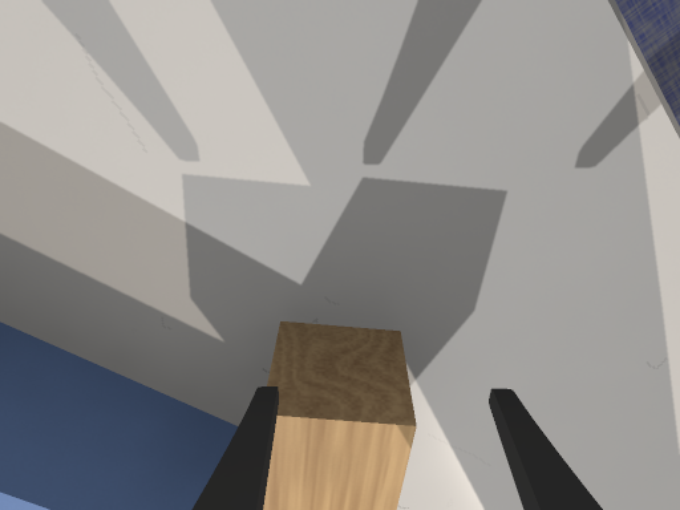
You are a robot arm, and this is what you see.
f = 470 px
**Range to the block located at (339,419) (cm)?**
~11.4 cm

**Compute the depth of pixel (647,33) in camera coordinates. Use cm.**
~74.5 cm

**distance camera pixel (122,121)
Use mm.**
~118 mm

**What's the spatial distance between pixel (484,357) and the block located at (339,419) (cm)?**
~6.1 cm

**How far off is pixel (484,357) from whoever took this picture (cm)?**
~15.2 cm

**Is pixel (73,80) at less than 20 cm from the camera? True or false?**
True

